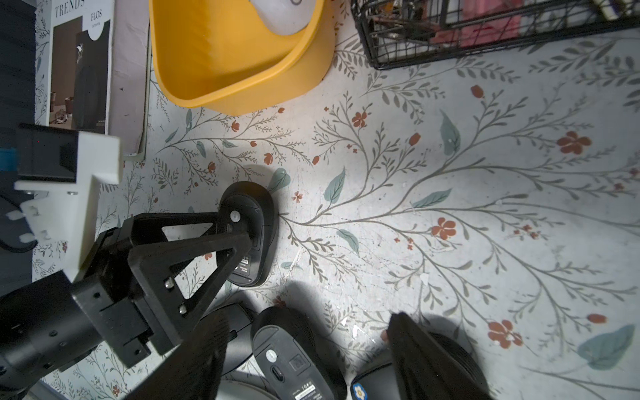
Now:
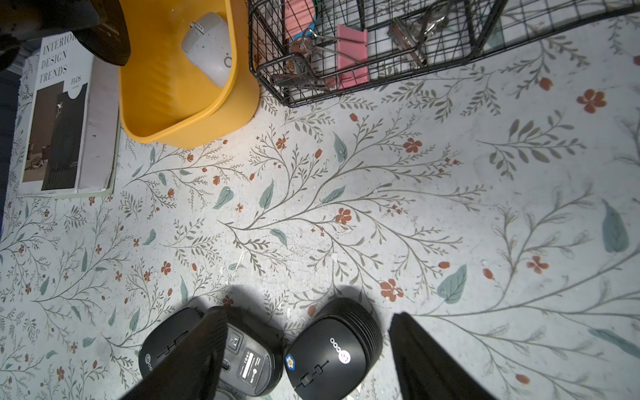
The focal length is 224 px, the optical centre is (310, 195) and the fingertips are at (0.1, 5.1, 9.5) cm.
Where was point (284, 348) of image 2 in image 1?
[345, 367]
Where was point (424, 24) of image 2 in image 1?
out of view
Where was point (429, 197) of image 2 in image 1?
[589, 222]
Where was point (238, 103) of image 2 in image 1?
[313, 59]
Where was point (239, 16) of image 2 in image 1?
out of view
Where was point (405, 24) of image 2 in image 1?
out of view
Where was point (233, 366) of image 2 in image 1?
[286, 378]
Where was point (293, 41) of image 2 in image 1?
out of view
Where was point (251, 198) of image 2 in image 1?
[314, 187]
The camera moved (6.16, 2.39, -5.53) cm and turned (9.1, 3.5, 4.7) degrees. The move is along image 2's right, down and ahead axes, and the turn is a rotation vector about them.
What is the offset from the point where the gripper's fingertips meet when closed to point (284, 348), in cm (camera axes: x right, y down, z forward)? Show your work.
Same point in image 1: (345, 367)
Lens distortion: small
With the camera's turn undone = (345, 367) rotated by (-9.1, -3.5, -4.7) degrees = (353, 426)
Parallax in y = 426 - 348 = 78 px
Pixels from centre = 426 - 195 = 231 px
Depth = (focal length * move down - pixels from centre * move ahead) / parallax = (224 * 2.39 - 231 * (-5.53)) / 78 = (535.36 - (-1277.43)) / 78 = 1812.79 / 78 = 23.2 cm
Right of the camera ≈ -2.7 cm
Down from the camera ≈ 14.7 cm
Offset = (right, down, depth) - fingertips = (-2.7, 14.7, 23.2) - (0.1, 5.1, 9.5) = (-2.8, 9.6, 13.7) cm
Is that point where the fingertips would close? no
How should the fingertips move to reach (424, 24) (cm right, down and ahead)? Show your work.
Same point in image 1: out of view, so can't triangulate
Depth ≈ 20.8 cm
Right of the camera ≈ 10.6 cm
Down from the camera ≈ -14.8 cm
Offset = (right, down, depth) - fingertips = (10.6, -14.8, 20.8) - (0.1, 5.1, 9.5) = (10.5, -19.9, 11.3) cm
Is that point where the fingertips would close? no
